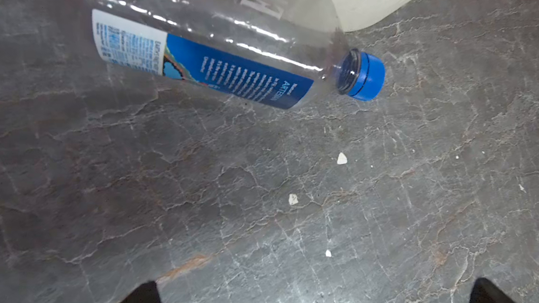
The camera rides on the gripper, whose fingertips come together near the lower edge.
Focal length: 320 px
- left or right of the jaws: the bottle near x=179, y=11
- left
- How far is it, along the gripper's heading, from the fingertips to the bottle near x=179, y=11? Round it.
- 9 cm
